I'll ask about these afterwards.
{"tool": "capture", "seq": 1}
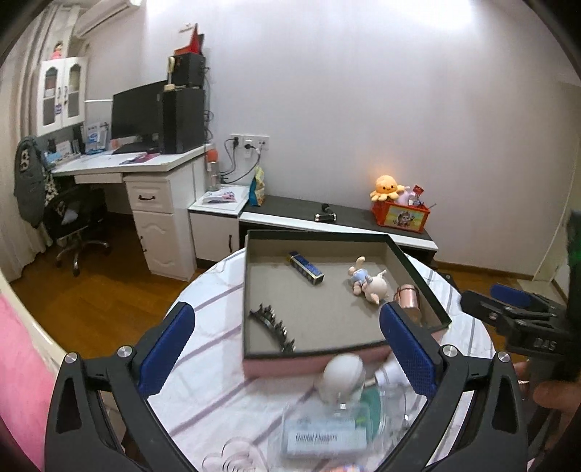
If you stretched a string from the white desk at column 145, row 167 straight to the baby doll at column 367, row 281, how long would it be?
105.9 cm
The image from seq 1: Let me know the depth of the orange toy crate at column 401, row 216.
121.2 cm
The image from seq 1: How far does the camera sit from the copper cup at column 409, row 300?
29.2 cm
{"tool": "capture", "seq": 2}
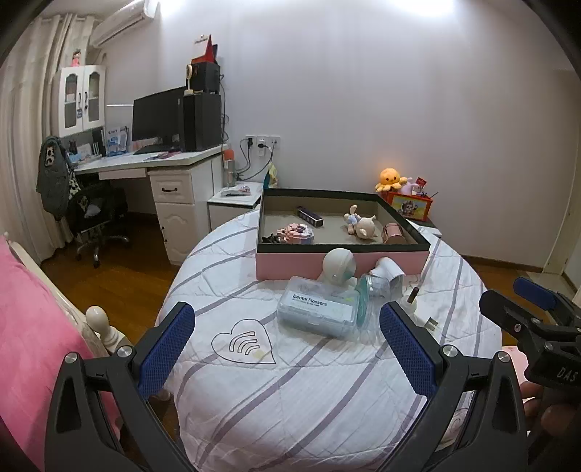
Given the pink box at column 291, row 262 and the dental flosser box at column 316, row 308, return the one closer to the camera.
the dental flosser box
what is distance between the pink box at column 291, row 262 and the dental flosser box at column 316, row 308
8.7 cm
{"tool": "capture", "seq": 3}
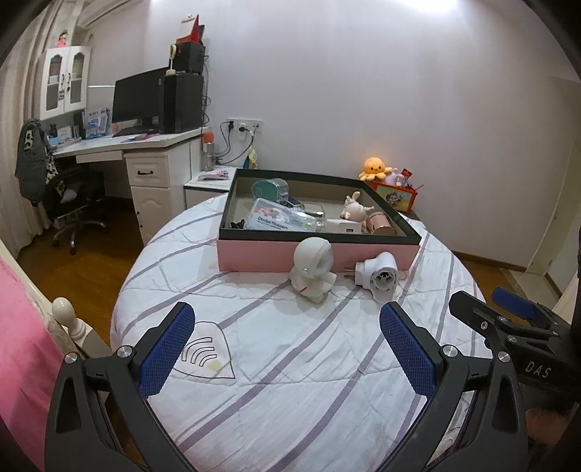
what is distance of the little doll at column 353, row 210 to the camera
37.5 cm
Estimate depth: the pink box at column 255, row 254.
25.8 cm
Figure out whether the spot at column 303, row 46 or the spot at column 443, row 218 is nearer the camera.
the spot at column 303, row 46
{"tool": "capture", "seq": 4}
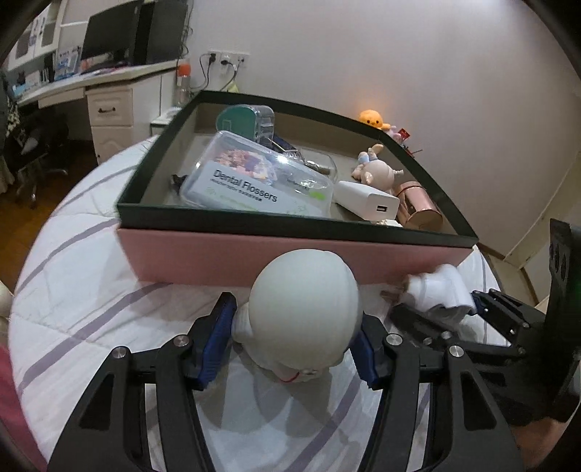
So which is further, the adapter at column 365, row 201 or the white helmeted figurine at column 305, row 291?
the adapter
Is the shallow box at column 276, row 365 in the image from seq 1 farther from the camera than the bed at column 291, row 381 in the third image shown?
yep
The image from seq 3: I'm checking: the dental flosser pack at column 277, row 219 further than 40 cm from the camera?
nope
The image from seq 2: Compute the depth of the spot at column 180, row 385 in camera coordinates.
18.4 cm
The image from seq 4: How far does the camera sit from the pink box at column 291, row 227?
10.1 cm
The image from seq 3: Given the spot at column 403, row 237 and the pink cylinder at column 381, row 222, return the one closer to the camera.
the spot at column 403, row 237
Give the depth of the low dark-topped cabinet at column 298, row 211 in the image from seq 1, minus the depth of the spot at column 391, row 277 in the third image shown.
105.4 cm
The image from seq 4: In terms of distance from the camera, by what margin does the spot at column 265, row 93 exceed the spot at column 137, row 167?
99.0 cm
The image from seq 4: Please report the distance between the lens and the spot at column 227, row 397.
8.7 cm
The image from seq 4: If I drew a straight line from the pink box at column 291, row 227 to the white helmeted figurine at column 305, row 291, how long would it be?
3.5 cm
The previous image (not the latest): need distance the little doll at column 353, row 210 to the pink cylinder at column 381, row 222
5.7 cm
